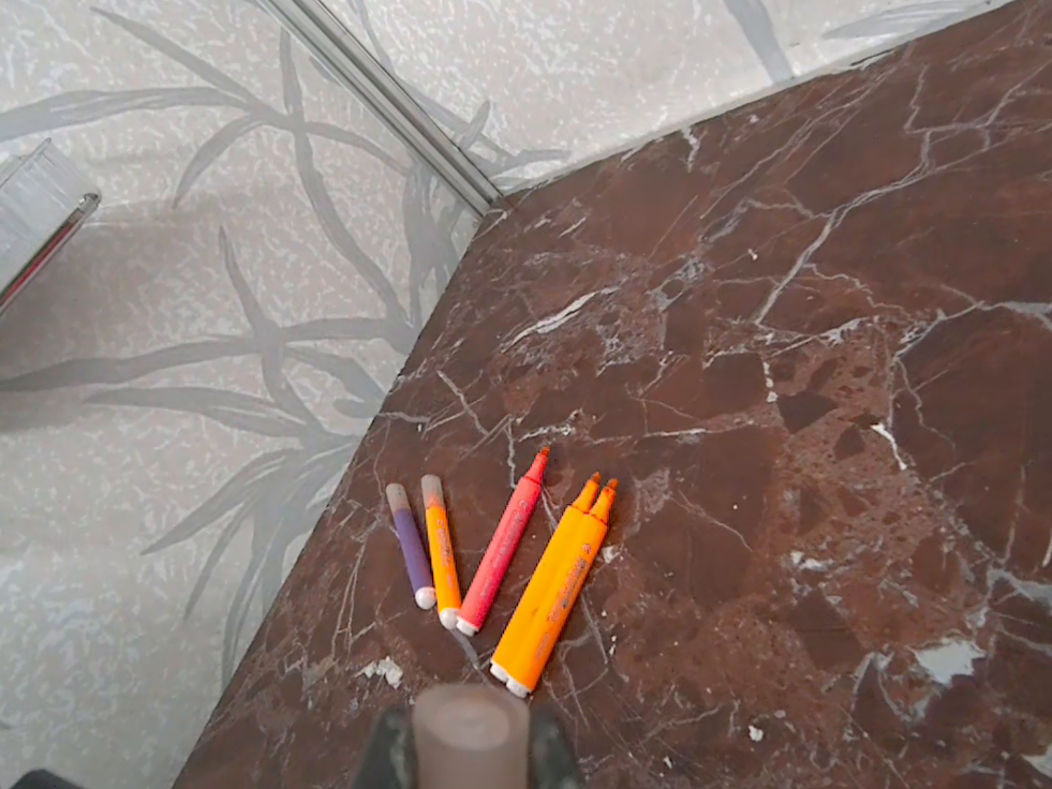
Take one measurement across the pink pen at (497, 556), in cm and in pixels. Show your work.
Actual span ≈ 12.3 cm
Endpoints: (463, 633), (547, 449)
Apparent span = √((547 − 463)² + (633 − 449)²) = 202 px
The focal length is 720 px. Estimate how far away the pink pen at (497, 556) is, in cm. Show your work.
Depth = focal length × actual span ÷ apparent span = 720 × 12.3 ÷ 202 = 43.8 cm
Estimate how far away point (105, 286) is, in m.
0.674
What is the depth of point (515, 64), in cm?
71.9
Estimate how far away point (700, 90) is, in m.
0.634
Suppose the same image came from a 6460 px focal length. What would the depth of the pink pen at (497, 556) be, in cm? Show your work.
Depth = focal length × actual span ÷ apparent span = 6460 × 12.3 ÷ 202 = 393.4 cm
